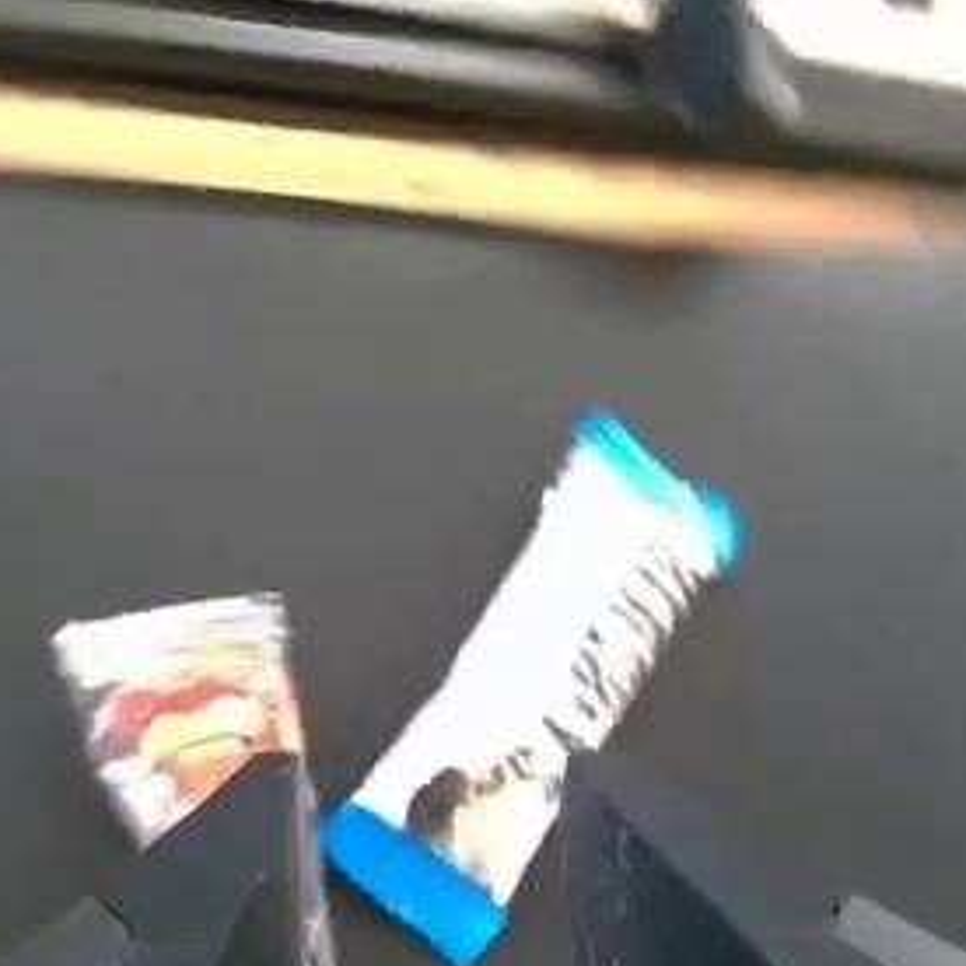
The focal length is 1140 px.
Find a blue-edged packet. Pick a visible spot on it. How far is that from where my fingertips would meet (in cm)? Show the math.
Where the fingertips would meet: at (450, 796), depth ≈ 10.9 cm
Blue-edged packet: at (439, 831), depth ≈ 18.6 cm
Ahead = object depth - fingertip depth = 18.6 - 10.9 = 7.7 cm
Right of the fingertips ≈ 0.6 cm
Down from the fingertips ≈ 1.9 cm
Total distance = sqrt(ahead^2 + right^2 + down^2) = sqrt(7.7^2 + 0.6^2 + 1.9^2) = 8.0 cm
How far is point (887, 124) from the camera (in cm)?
22.5
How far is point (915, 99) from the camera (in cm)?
22.7
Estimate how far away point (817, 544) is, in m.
0.21
